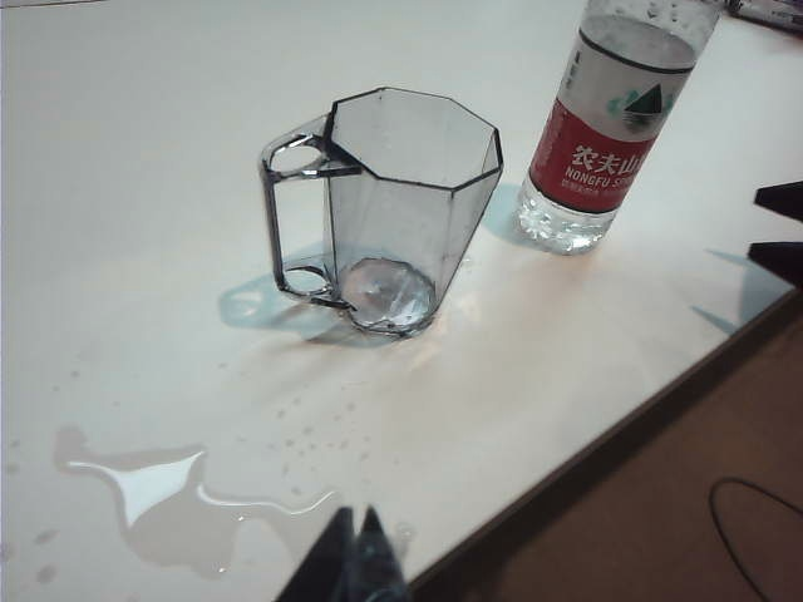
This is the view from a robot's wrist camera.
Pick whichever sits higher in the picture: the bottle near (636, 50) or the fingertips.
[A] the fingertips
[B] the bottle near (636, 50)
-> B
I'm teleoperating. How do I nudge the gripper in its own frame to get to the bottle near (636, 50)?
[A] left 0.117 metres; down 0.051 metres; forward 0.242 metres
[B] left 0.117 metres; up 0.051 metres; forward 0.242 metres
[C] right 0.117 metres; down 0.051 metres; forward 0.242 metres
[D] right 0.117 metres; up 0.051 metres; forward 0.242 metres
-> D
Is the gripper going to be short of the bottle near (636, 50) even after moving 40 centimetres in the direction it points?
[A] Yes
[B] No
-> B
